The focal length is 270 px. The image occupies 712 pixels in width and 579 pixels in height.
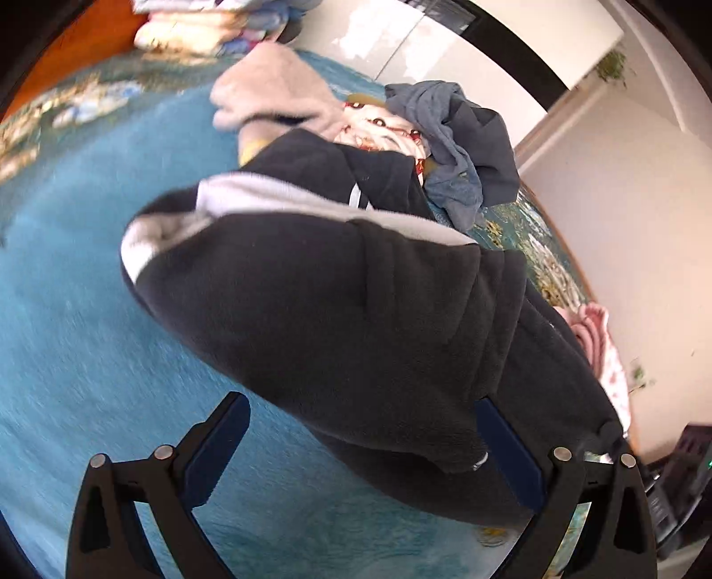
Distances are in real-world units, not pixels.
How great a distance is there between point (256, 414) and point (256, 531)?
70 mm

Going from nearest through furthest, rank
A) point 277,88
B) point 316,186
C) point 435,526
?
point 435,526 < point 316,186 < point 277,88

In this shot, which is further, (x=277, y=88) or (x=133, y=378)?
(x=277, y=88)

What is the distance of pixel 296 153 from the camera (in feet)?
0.686

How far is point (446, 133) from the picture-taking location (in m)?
0.325

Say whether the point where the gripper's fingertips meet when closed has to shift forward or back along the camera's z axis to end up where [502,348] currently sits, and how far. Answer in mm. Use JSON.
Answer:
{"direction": "forward", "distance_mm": 22}

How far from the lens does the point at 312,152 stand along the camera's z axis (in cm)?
22.0

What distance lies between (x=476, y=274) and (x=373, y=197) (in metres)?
0.150

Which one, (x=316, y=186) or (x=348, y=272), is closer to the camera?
(x=348, y=272)

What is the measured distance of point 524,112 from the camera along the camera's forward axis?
119.9 centimetres

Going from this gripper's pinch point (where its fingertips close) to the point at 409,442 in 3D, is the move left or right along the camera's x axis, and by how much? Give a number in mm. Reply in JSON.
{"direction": "right", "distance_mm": 24}

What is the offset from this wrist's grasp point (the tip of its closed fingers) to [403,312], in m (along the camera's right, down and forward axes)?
(0.023, -0.035, 0.014)

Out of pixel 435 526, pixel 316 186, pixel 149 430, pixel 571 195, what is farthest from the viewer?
pixel 571 195

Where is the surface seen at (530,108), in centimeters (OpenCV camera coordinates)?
(113.8, -136.5, 116.6)

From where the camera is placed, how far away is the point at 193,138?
240 millimetres

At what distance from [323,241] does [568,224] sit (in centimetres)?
290.3

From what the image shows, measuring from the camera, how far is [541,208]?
1.240 meters

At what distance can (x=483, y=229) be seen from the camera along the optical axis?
0.472 meters

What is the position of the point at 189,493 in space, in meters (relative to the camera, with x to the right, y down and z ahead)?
(-0.047, 0.050, 0.052)

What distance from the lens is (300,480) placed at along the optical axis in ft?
0.434

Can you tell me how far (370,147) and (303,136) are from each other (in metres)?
0.092

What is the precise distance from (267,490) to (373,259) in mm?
141

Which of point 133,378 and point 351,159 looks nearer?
point 133,378

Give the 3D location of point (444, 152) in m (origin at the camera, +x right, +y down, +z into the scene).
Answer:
(0.123, -0.233, 0.333)

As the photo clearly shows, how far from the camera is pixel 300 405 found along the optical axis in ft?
0.393

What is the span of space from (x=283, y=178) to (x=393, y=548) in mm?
278

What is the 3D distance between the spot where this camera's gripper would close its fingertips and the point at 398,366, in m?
0.021
